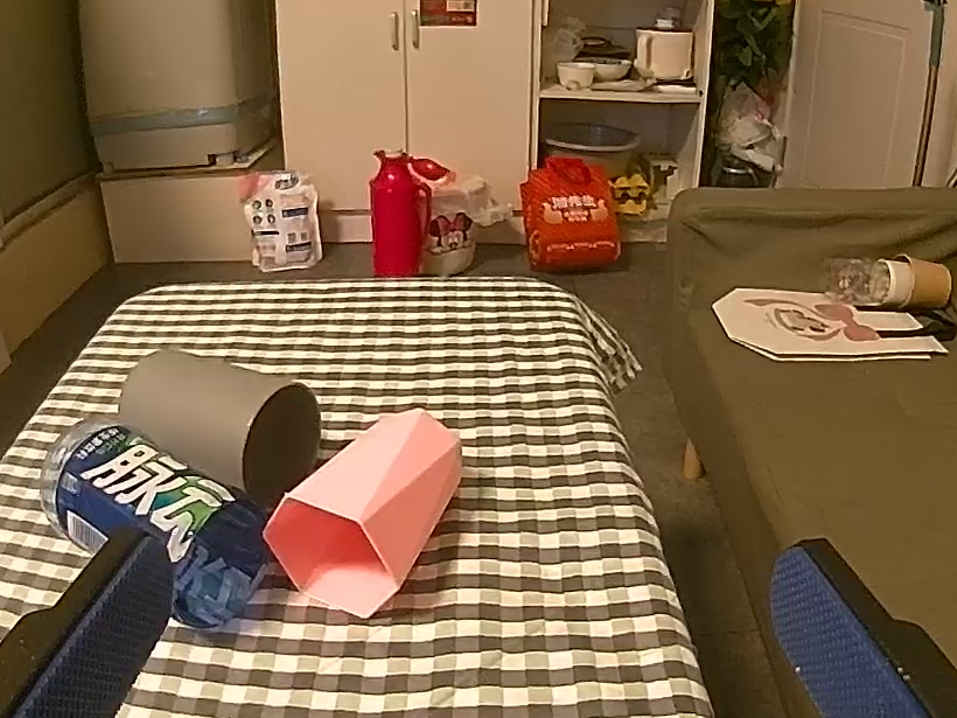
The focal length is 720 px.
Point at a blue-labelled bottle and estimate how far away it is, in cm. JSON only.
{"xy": [110, 480], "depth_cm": 28.9}
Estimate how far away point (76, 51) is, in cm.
172.7
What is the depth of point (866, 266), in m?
1.028
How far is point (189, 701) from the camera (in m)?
0.260
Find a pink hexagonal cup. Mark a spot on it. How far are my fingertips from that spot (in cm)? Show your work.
Where the fingertips would meet: at (483, 526), depth ≈ 12.9 cm
Pink hexagonal cup: at (389, 480), depth ≈ 31.9 cm
Ahead = object depth - fingertip depth = 31.9 - 12.9 = 19.0 cm
Right of the fingertips ≈ -4.1 cm
Down from the fingertips ≈ 3.2 cm
Total distance = √(ahead² + right² + down²) = √(19.0² + (-4.1)² + 3.2²) = 19.7 cm
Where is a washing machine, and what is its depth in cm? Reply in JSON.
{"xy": [174, 5], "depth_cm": 162.6}
